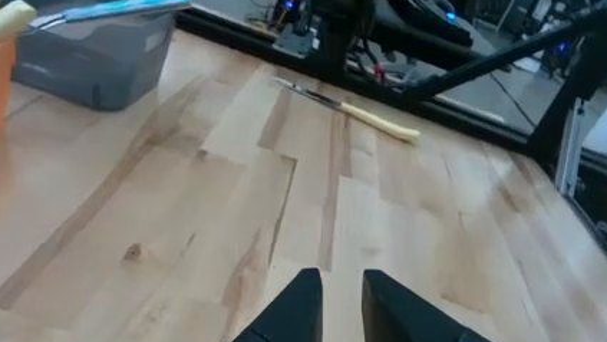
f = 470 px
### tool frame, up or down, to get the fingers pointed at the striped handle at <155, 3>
To aim directly at the striped handle at <155, 3>, the end effector must shift, in its own frame, up.

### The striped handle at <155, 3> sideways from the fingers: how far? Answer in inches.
Roughly 6.0 inches to the left for the striped handle at <155, 3>.

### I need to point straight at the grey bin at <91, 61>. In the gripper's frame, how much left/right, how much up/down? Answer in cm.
To line the gripper up with the grey bin at <91, 61> in its own frame, it should move 19.0 centimeters to the left and 3.8 centimeters up.

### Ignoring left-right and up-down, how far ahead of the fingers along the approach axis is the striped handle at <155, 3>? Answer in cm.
38.9 centimeters ahead.

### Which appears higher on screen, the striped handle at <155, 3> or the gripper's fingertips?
The striped handle at <155, 3> is higher in the photo.

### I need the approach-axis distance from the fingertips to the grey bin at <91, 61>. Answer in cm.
31.4 centimeters.

